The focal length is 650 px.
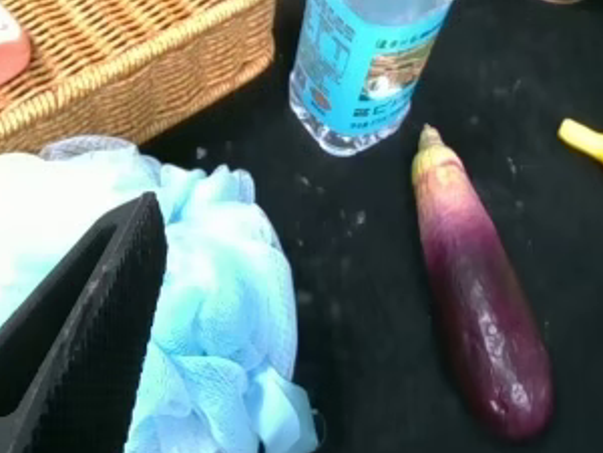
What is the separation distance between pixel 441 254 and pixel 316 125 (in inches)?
3.83

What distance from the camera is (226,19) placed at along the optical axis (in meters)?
0.312

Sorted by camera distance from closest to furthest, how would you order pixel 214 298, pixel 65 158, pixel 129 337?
pixel 129 337 → pixel 214 298 → pixel 65 158

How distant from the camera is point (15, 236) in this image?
0.195m

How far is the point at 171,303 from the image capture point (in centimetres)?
20.6

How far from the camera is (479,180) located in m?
0.362

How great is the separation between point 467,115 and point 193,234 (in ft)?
0.718

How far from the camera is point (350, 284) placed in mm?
324

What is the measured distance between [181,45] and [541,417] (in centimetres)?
23.3

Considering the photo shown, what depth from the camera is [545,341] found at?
12.66 inches

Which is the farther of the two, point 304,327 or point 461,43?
point 461,43

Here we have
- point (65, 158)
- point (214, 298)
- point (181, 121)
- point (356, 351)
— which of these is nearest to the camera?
point (214, 298)

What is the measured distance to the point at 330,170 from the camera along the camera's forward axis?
354 millimetres

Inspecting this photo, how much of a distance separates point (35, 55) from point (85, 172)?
0.166 metres

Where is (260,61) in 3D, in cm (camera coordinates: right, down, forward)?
(-2.2, -9.2, 36.8)

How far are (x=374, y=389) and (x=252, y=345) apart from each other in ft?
0.321

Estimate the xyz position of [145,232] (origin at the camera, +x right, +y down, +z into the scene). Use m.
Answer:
(-0.028, 0.001, 0.123)

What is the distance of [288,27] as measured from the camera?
0.395m

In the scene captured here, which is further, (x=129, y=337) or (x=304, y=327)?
(x=304, y=327)

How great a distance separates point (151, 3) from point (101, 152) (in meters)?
0.172

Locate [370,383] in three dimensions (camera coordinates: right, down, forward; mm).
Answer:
(33, 73, 302)

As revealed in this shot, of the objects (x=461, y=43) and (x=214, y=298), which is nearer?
(x=214, y=298)

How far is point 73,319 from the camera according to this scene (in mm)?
98
